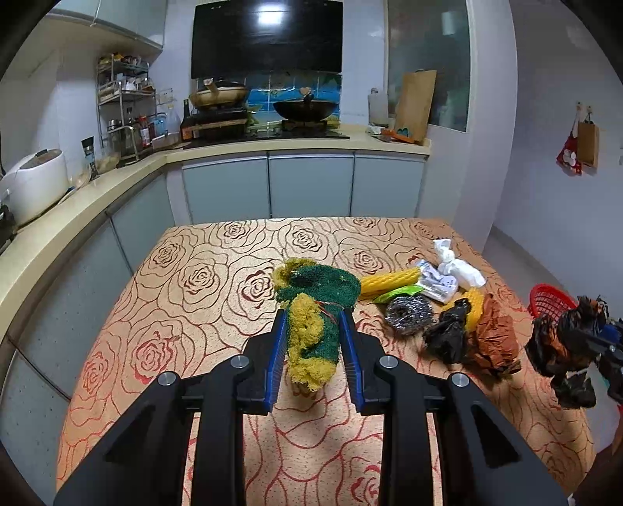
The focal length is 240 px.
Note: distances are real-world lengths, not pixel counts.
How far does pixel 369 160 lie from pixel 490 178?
570mm

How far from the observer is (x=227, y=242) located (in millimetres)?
422

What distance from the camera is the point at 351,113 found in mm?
1319

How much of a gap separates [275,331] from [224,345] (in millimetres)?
178

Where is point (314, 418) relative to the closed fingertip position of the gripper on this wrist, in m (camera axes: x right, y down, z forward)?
(0.004, 0.108, 0.051)

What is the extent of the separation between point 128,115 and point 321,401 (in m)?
1.34

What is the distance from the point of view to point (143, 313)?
26.8 cm

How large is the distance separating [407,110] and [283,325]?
1.31m

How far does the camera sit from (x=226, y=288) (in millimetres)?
321

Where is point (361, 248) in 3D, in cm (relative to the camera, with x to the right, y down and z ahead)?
(8.8, -1.9, 41.3)

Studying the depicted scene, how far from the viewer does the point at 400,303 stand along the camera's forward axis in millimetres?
247

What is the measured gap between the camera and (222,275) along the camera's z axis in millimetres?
344

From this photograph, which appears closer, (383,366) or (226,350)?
(383,366)

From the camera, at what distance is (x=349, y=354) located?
0.293 feet

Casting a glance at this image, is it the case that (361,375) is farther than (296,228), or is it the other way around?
(296,228)

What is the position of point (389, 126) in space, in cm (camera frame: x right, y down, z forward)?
(48.2, -81.1, 125.4)

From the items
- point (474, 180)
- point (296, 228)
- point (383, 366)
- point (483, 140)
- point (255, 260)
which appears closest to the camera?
point (383, 366)

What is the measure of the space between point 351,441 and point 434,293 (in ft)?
0.72

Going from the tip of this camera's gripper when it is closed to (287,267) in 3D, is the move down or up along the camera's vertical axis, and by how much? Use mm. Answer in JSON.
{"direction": "up", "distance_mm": 30}

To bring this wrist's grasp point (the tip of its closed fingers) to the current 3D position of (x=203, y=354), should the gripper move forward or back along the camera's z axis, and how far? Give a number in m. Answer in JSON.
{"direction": "forward", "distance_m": 0.101}

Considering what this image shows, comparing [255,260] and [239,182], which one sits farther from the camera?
[239,182]

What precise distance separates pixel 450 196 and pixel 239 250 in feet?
3.04

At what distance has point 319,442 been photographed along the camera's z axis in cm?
16.1

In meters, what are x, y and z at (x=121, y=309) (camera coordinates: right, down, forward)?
(-0.282, 0.076, 0.269)

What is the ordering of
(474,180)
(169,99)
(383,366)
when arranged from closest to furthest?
1. (383,366)
2. (474,180)
3. (169,99)

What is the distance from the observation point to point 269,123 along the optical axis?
1.26 meters

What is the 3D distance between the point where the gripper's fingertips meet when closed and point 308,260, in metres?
0.04
